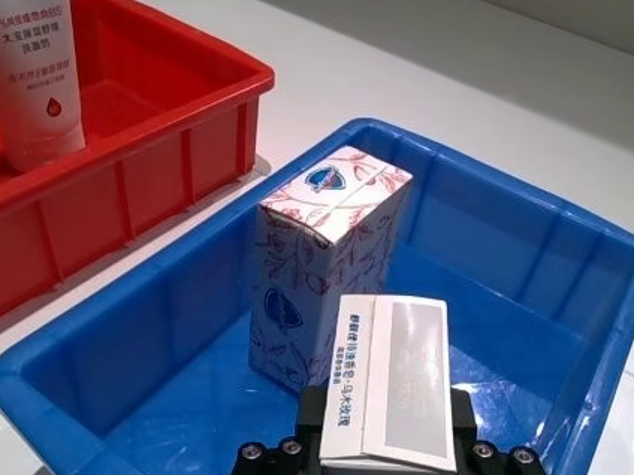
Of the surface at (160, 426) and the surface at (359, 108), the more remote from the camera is the surface at (359, 108).
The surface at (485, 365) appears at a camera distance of 32.4 cm.
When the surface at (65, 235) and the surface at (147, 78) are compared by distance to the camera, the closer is the surface at (65, 235).
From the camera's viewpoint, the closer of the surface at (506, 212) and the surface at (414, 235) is the surface at (506, 212).
